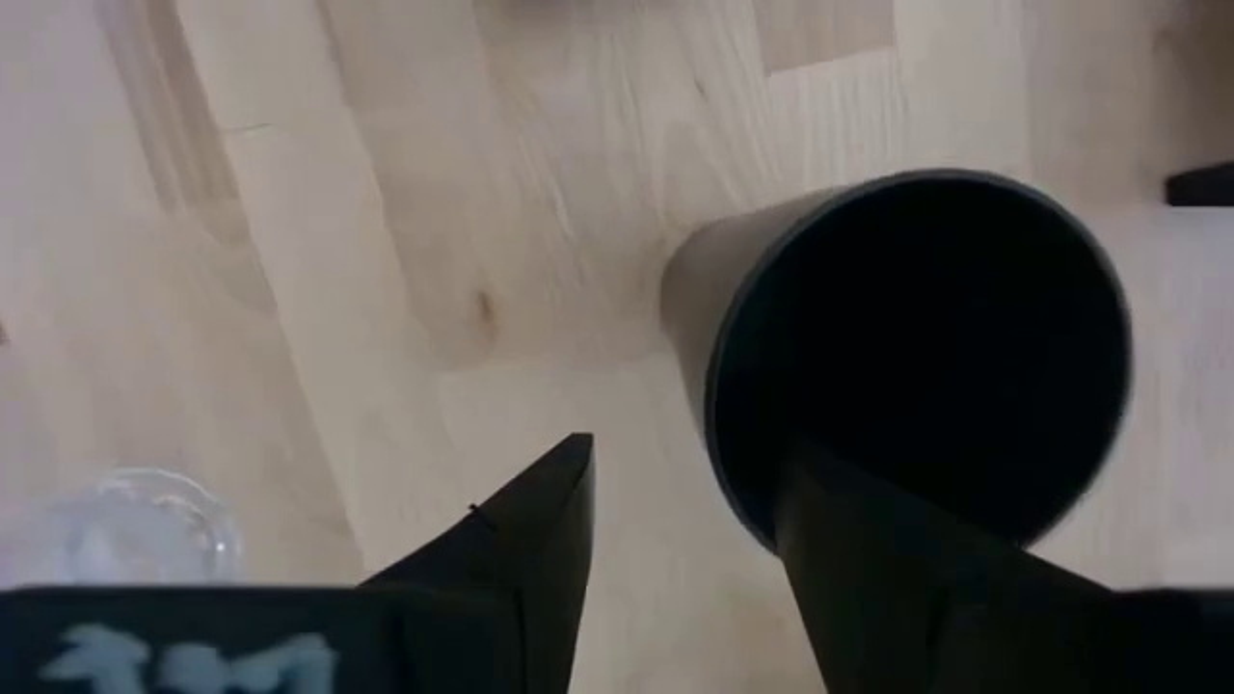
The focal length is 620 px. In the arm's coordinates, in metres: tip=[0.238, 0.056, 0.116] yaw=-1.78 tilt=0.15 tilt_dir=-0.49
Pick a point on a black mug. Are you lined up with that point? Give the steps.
Black mug: pixel (816, 299)
Where the gripper would land: (634, 325)
Gap right in the picture: about 0.064 m
Gap up in the picture: about 0.012 m
Picture right, in the arm's axes = (cos(yaw), sin(yaw)) = (cos(-1.78), sin(-1.78)) = (-0.208, -0.978)
Picture up, in the arm's axes = (-sin(yaw), cos(yaw)) = (0.978, -0.208)
Move = gap right * picture right + gap up * picture up = 0.064 * (-0.208, -0.978) + 0.012 * (0.978, -0.208) = (-0.002, -0.065) m
Goal = tip + move = (0.238, 0.056) + (-0.002, -0.065) = (0.236, -0.009) m
Distance to move = sqrt((-0.002)^2 + (-0.065)^2) = 0.065 m
Lined up (within 0.02 m)? 0.065 >= 0.02, so no
